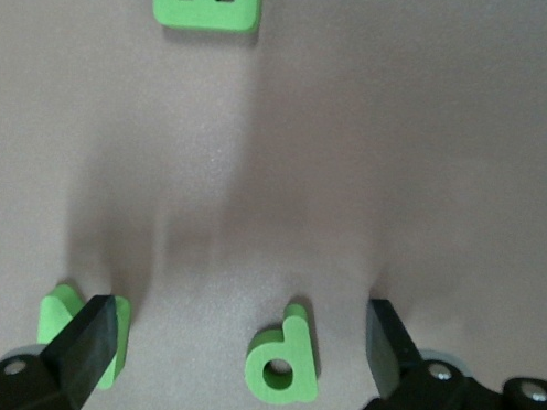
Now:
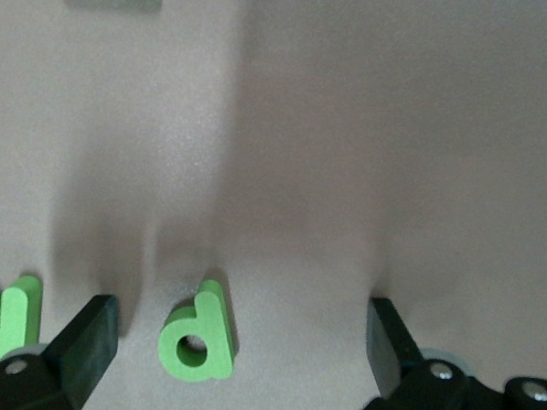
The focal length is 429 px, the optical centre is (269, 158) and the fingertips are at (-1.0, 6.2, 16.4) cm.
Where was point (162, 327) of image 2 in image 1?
[248, 350]
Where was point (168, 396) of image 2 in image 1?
out of view
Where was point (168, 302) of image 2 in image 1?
[251, 325]
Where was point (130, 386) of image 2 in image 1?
[214, 408]
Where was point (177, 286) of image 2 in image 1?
[260, 309]
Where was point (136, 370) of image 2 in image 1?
[221, 394]
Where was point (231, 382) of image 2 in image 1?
[312, 405]
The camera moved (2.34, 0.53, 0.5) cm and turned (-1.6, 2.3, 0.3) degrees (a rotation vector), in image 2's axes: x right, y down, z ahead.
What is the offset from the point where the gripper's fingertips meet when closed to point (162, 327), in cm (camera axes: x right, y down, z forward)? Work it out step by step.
Same point in image 1: (248, 350)
Lens distortion: small
With the camera's turn undone = (248, 350) rotated by (1.6, -2.3, -0.3) degrees = (232, 336)
Parallax in x = 232 - 162 = 70 px
Pixels from centre = 232 - 269 = -37 px
Depth = (focal length · move right - pixels from centre · move ahead) / parallax = (429 · 2.34 - (-37) · 0.5) / 70 = (1003.86 - (-18.5)) / 70 = 1022.36 / 70 = 14.6 cm
Right of the camera = (x - centre x) · depth / focal length = (162 - 269) · 14.6 / 429 = -3.6 cm
Down from the camera = (y - centre y) · depth / focal length = (327 - 158) · 14.6 / 429 = 5.8 cm
From the fingertips = (right, down, depth) - fingertips = (-3.6, 5.8, 14.6) - (-1.0, 6.2, 16.4) = (-2.6, -0.4, -1.8) cm
Between the fingers? maybe
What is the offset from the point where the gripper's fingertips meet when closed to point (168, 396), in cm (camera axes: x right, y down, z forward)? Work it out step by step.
Same point in image 1: out of view, so can't triangulate
Estimated depth ≈ 15.3 cm
Right of the camera = (x - centre x) · depth / focal length = (168 - 269) · 15.3 / 429 = -3.6 cm
Down from the camera = (y - centre y) · depth / focal length = (396 - 158) · 15.3 / 429 = 8.5 cm
From the fingertips = (right, down, depth) - fingertips = (-3.6, 8.5, 15.3) - (-1.0, 6.2, 16.4) = (-2.6, 2.3, -1.1) cm
Between the fingers? no
